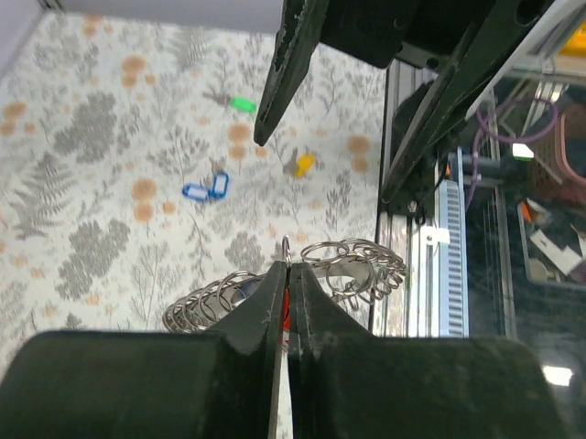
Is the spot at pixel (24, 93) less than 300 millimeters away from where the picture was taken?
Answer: No
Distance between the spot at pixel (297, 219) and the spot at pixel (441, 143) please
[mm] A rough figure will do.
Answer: 226 millimeters
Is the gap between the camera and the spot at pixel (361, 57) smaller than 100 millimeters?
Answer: No
